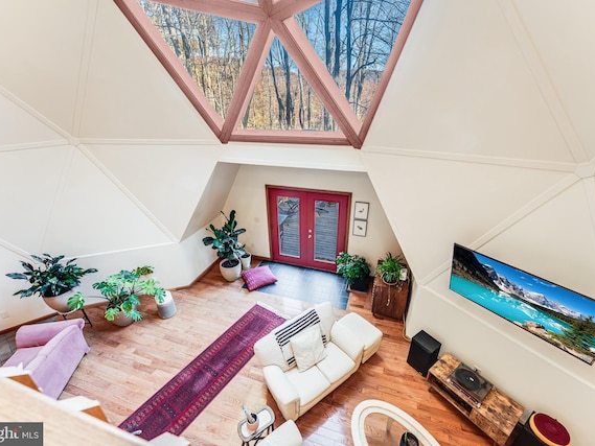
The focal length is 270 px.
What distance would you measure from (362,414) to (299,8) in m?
4.34

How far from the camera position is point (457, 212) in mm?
3025

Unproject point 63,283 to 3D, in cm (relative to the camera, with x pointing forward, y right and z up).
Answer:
(410, -346, -90)

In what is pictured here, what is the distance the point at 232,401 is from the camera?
11.2ft

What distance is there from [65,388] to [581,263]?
236 inches

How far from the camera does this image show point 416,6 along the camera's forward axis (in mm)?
2443

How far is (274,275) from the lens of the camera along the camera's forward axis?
5.86m

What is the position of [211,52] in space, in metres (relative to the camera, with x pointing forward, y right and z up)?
(3.54, -1.11, 2.22)

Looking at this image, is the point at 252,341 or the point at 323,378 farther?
the point at 252,341

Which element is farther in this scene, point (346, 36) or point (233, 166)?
point (233, 166)

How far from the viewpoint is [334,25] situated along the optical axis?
2925mm

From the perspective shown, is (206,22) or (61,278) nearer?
(206,22)

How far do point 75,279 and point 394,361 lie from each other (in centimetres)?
494

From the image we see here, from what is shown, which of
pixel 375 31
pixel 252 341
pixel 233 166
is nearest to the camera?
pixel 375 31

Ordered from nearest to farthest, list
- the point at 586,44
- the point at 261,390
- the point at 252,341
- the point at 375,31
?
the point at 586,44, the point at 375,31, the point at 261,390, the point at 252,341

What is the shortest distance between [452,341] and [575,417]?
1.21 meters

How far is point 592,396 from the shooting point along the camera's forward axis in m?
2.42

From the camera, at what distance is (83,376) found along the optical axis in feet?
12.3

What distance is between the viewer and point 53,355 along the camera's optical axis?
3392 mm

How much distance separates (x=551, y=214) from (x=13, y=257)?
22.4ft

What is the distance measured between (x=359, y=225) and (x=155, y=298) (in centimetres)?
394

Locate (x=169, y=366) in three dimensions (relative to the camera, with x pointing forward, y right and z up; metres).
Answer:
(3.88, -1.81, -2.04)

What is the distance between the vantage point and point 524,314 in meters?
2.63
